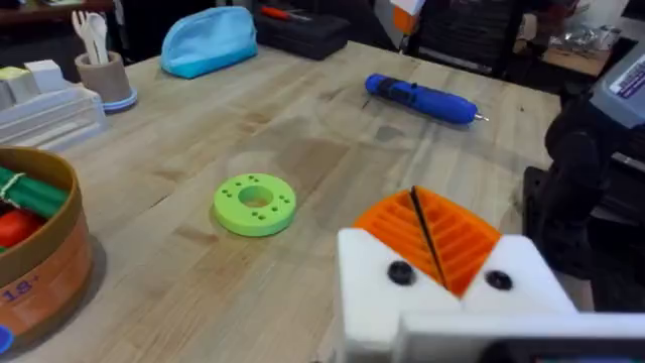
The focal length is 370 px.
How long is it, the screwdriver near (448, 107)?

Taking its longest dimension, the screwdriver near (448, 107) measures about 24 centimetres.

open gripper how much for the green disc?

The true width of the green disc is 8 centimetres.

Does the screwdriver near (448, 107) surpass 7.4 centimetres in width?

no

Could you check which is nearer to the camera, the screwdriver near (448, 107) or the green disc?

From the camera's viewpoint, the closer of the screwdriver near (448, 107) and the green disc is the green disc.

